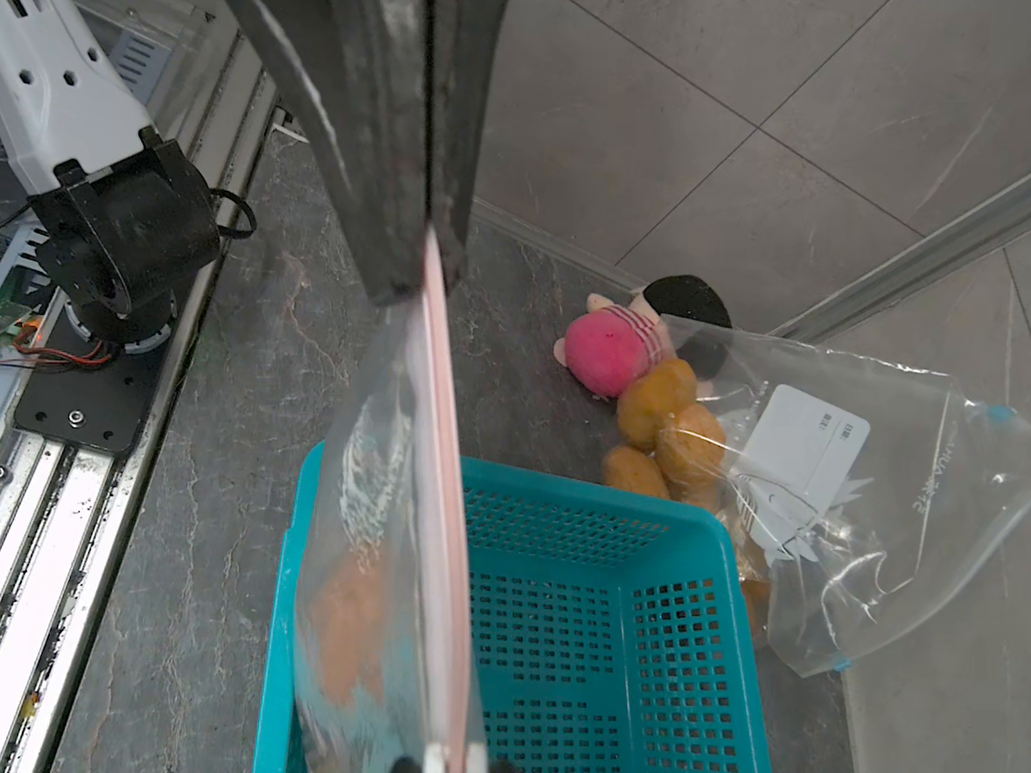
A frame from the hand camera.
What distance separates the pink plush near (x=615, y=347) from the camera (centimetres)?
55.8cm
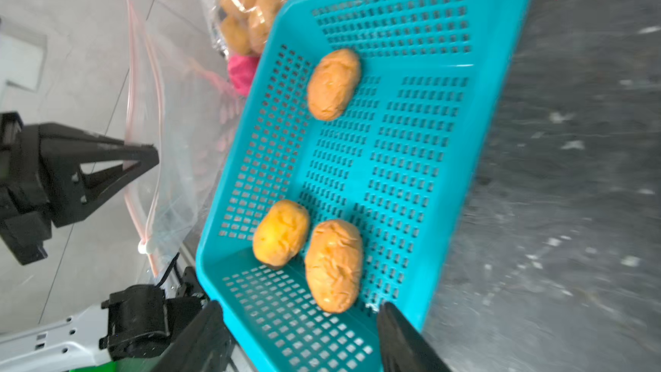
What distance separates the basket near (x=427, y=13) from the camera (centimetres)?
23.9cm
